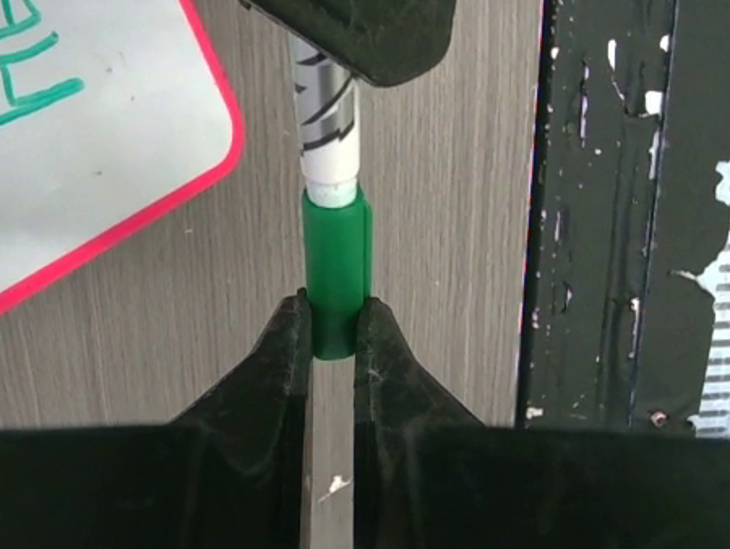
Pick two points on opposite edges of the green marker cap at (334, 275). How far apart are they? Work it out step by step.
Actual span ≈ 1.2 cm
Opposite edges: (307, 277), (370, 273)
Span in pixels = √((370 - 307)² + (277 - 273)²) = 63 px
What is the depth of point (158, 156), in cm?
28.3
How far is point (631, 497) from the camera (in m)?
0.033
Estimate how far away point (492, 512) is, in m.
0.032
